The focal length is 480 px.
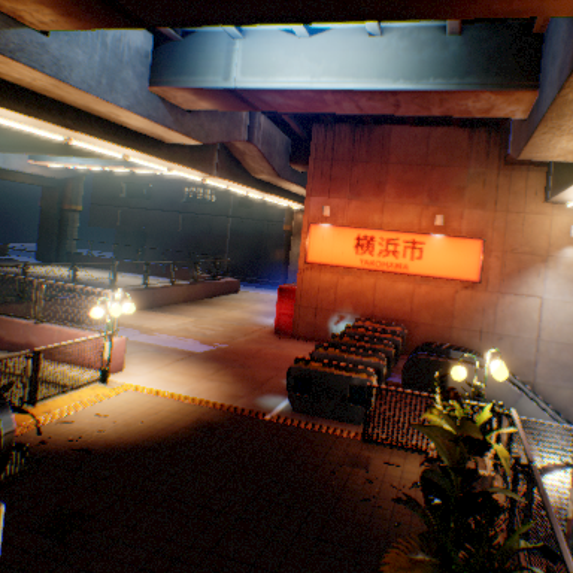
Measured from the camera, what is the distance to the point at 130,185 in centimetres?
5220

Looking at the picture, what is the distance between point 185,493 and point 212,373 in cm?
627

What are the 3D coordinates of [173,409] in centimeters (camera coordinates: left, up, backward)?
(245, -265, -1108)

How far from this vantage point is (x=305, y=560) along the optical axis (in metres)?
6.40

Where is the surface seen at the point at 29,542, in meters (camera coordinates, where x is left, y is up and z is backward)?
(3.12, -3.08, -6.43)

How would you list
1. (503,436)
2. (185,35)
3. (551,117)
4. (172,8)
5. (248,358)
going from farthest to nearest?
(248,358), (185,35), (503,436), (551,117), (172,8)

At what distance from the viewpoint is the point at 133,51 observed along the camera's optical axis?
11.8 meters

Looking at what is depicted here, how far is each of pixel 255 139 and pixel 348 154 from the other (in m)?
3.87

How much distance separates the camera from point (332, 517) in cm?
738

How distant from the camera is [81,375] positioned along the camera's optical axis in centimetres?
1299

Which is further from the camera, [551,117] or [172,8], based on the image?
[551,117]

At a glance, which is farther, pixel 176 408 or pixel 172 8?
pixel 176 408

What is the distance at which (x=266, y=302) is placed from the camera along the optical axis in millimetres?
29475

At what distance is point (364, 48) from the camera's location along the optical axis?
10595 mm

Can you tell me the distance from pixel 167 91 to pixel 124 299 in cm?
1125

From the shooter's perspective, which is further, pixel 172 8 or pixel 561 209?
pixel 561 209

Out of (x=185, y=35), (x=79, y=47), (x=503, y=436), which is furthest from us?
(x=185, y=35)

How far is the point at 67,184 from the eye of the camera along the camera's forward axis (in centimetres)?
4033

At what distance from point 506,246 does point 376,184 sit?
5.36 meters

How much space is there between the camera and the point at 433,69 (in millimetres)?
10115

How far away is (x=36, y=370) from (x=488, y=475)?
9.03 meters

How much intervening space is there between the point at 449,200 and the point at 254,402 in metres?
10.6

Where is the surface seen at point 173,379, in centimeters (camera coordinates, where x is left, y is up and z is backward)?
(293, -238, -1315)
